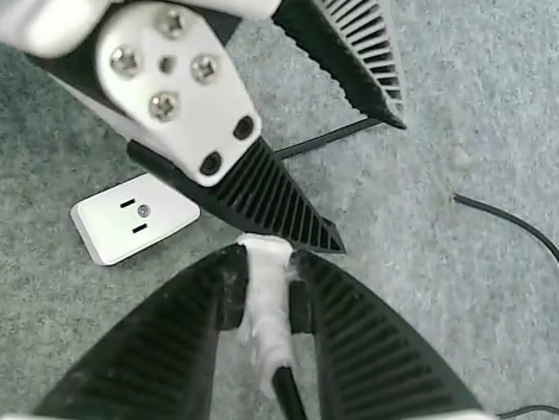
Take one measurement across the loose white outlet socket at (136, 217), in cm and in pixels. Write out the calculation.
Real size ≈ 2.9 cm
Edge pixels: (120, 185), (150, 246)
Size in the image = √((150 − 120)² + (246 − 185)²) = 68 px
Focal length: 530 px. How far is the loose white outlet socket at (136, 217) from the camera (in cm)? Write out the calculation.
Depth = focal length × real size ÷ size in the image = 530 × 2.9 ÷ 68 = 22.6 cm
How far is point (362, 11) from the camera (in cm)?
15.0
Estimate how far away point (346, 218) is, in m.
0.305
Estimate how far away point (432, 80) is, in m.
0.349
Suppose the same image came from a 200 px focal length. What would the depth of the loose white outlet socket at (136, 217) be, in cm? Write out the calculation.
Depth = focal length × real size ÷ size in the image = 200 × 2.9 ÷ 68 = 8.5 cm
